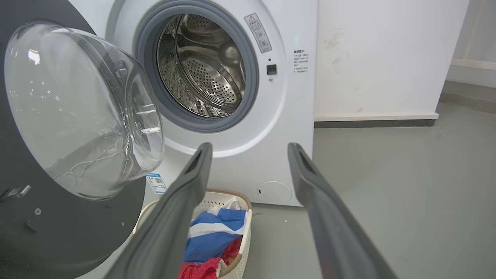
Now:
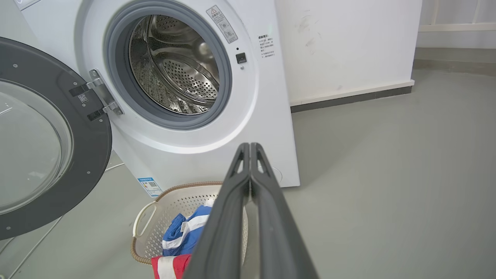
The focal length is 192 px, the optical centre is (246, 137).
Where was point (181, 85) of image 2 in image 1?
[201, 85]
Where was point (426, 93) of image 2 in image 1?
[449, 129]
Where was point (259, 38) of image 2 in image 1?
[294, 52]
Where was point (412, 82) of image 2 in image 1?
[436, 115]
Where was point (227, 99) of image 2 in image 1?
[250, 106]
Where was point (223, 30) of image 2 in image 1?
[257, 39]
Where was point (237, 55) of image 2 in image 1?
[268, 66]
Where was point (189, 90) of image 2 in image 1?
[208, 92]
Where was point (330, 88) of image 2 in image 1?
[350, 109]
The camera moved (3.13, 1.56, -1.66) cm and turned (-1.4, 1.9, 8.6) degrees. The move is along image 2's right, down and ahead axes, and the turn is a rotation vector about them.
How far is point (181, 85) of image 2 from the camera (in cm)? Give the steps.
In image 1: (201, 85)
Lens distortion: small
Without the rotation = (201, 85) rotated by (1.4, -1.9, -8.6) degrees = (186, 87)
Disparity in x = 186 - 181 = 5 px, too small to triangulate
Estimated depth ~ 91.1 cm
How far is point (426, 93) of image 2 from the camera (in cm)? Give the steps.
In image 1: (449, 129)
Lens distortion: too large to triangulate
Estimated depth ~ 96.6 cm
